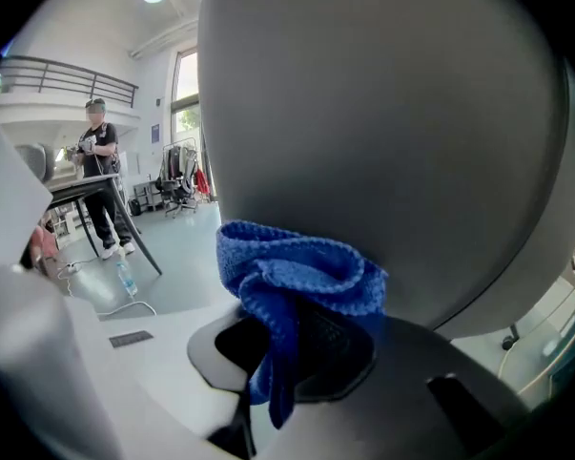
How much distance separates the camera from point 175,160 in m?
2.542

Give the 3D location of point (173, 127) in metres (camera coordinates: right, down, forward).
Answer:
(-3.007, -2.670, 2.680)

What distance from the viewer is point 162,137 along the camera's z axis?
2.496 meters

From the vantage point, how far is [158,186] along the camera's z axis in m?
2.796

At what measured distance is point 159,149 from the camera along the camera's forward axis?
2.620m

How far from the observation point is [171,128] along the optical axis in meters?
2.656

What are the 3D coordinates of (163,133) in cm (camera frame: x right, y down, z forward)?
(-307.1, -237.3, 247.4)

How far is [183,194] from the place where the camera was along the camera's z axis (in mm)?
2305

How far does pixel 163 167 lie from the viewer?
2657 mm

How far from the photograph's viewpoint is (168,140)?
2.681 meters
